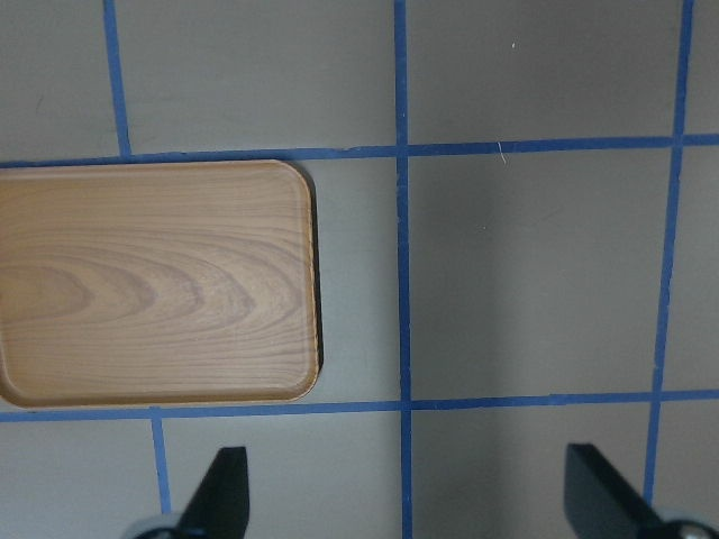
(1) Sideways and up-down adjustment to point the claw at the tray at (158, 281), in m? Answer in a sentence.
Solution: To center the tray on the tool axis, the gripper moves 0.199 m left and 0.015 m up.
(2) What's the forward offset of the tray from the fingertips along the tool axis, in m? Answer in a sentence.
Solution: Along the gripper's pointing direction, the tray lies ahead of the fingertips by 0.317 m.
